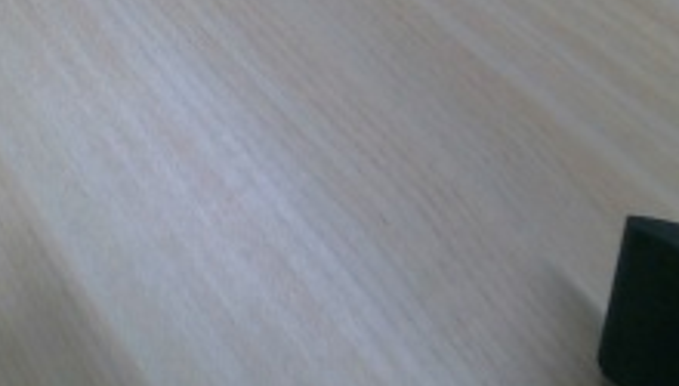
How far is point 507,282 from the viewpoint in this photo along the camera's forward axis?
0.147m

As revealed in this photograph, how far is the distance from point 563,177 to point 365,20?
0.199ft

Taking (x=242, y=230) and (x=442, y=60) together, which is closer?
(x=242, y=230)

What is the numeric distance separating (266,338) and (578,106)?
95 mm

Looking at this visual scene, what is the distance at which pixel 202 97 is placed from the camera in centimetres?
15.6

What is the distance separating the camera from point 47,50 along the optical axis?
0.509 ft

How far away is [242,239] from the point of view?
0.141 meters

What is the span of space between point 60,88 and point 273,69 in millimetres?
51

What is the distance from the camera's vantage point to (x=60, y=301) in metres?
0.127

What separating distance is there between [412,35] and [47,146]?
93 mm

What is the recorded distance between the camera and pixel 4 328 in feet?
0.403

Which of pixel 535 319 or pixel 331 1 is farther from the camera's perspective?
pixel 331 1

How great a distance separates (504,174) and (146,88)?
8.5cm

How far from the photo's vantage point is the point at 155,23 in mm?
164

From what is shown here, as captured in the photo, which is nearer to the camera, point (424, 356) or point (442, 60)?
point (424, 356)

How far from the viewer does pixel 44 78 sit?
5.95 inches

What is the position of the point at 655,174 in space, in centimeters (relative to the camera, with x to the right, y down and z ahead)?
(7.0, -0.4, 16.6)

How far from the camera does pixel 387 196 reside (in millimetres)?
151

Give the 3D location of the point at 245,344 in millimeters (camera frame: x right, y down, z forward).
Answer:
(-19, 30, 131)

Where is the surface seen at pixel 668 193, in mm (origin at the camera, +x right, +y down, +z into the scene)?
(72, 0, 164)

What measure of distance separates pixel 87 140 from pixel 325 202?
0.181 feet
